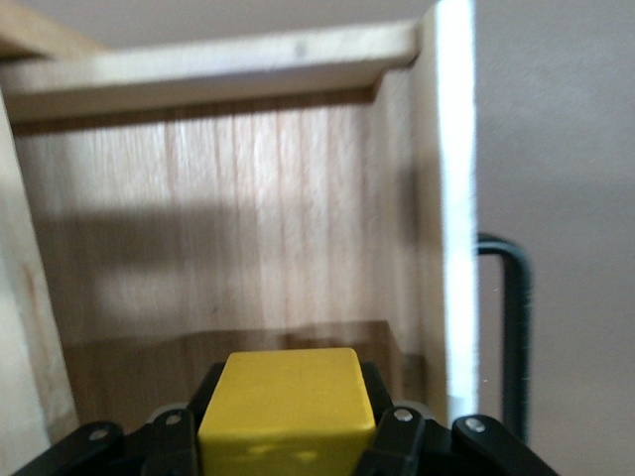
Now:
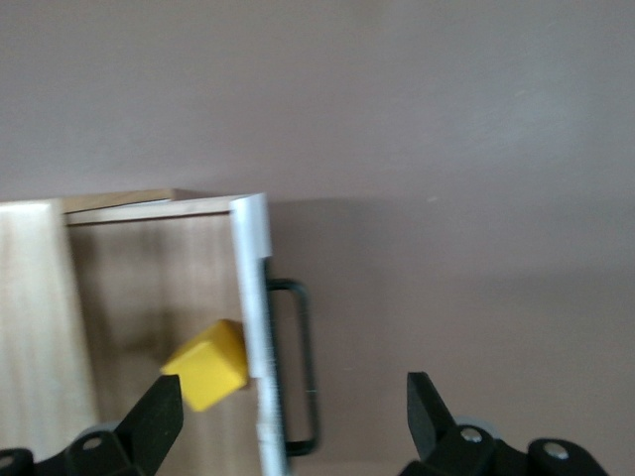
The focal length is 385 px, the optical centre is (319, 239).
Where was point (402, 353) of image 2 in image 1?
[573, 357]
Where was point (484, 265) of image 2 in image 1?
out of view
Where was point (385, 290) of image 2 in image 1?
[554, 260]
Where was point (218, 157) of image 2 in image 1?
hidden
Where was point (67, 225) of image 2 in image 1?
[24, 109]
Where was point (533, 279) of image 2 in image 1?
out of view
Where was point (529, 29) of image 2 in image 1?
out of view
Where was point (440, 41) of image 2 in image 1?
out of view
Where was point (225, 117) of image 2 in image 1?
out of view
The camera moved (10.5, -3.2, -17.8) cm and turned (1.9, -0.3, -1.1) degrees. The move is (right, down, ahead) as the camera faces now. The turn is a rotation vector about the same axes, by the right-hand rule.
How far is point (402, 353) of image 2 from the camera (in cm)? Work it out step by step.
In image 1: (573, 357)
Lens distortion: small
Corrected for the turn = (573, 357) rotated by (-1.9, 0.3, 1.1) degrees = (576, 377)
Parallax in x = 576 - 402 = 174 px
Pixels from centre = 576 - 319 = 257 px
Depth = (focal length × move right - pixels from centre × move ahead) / parallax = (385 × 10.5 - 257 × (-17.8)) / 174 = (4042.5 - (-4574.6)) / 174 = 8617.1 / 174 = 49.5 cm
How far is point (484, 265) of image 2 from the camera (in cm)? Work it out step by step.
In image 1: out of view, so can't triangulate
Depth ≈ 46.4 cm
